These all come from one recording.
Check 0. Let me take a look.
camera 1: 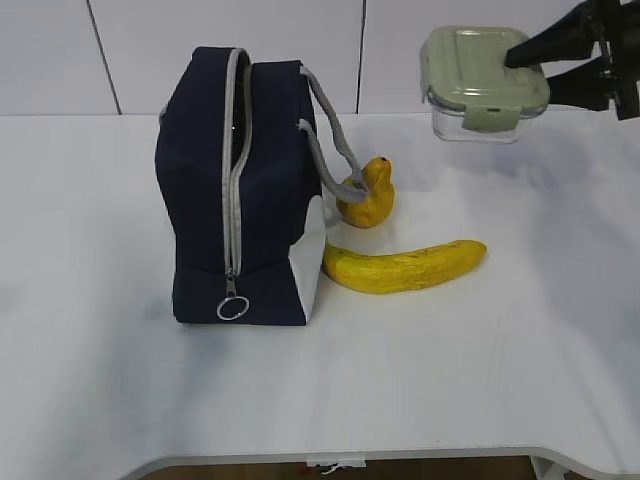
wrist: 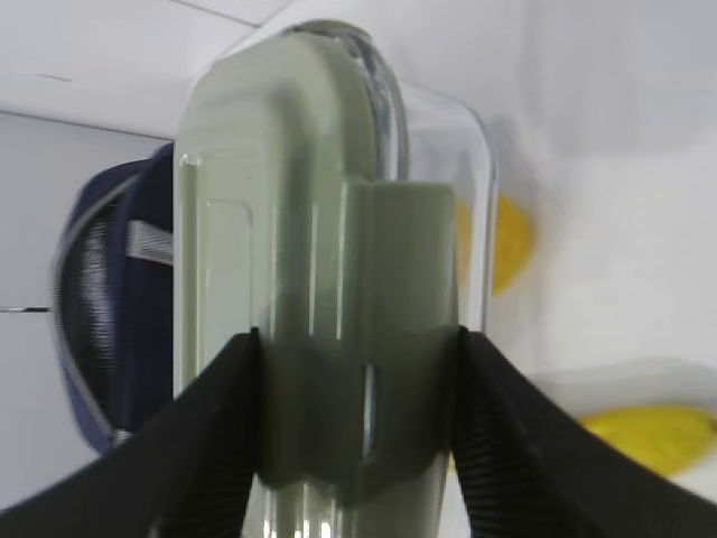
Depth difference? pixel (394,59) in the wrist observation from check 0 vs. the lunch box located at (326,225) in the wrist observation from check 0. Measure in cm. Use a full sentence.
Behind the lunch box located at (326,225) in the wrist observation from check 0, at a greater camera distance, sits pixel (394,59) in the wrist observation from check 0, by 35.6 centimetres.
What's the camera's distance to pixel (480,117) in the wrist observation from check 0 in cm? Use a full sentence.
From the lens, pixel (480,117) in the wrist observation from check 0 is about 37.2 centimetres away.
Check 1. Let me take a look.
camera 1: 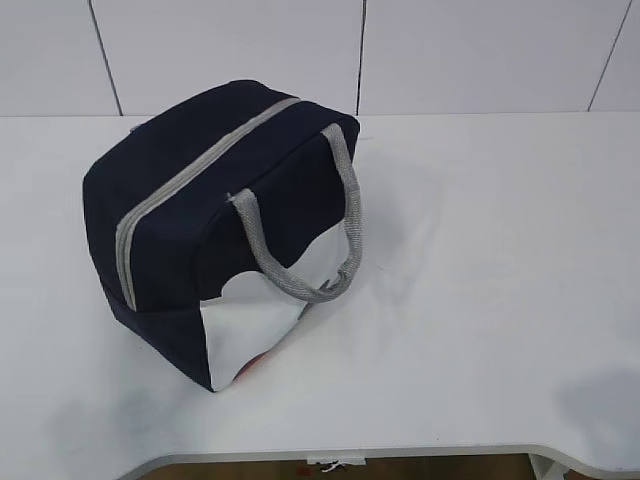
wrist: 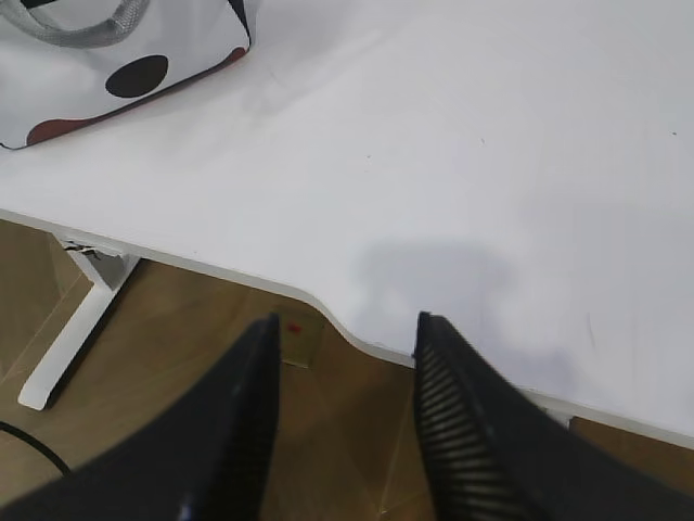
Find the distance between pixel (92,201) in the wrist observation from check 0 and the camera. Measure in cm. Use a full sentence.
The photo places pixel (92,201) in the wrist observation from check 0 at a depth of 32.4 centimetres.
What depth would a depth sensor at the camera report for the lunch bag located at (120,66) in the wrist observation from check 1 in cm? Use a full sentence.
The lunch bag located at (120,66) in the wrist observation from check 1 is at a depth of 42.6 centimetres.
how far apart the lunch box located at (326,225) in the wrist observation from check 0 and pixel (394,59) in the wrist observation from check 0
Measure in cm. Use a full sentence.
The distance of the lunch box located at (326,225) in the wrist observation from check 0 from pixel (394,59) in the wrist observation from check 0 is about 38.8 centimetres.
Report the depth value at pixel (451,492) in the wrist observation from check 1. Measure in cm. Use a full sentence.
Pixel (451,492) in the wrist observation from check 1 appears at a camera distance of 9.0 centimetres.
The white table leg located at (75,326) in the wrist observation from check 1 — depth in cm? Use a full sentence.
The camera sees the white table leg located at (75,326) in the wrist observation from check 1 at a depth of 123.4 centimetres.
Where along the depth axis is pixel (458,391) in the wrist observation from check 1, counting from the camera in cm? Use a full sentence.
Seen from the camera, pixel (458,391) in the wrist observation from check 1 lies at a depth of 8.7 centimetres.
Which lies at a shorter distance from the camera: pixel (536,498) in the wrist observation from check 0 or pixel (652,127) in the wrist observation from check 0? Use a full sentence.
Pixel (536,498) in the wrist observation from check 0 and pixel (652,127) in the wrist observation from check 0 differ in depth, and the closer of them is pixel (536,498) in the wrist observation from check 0.
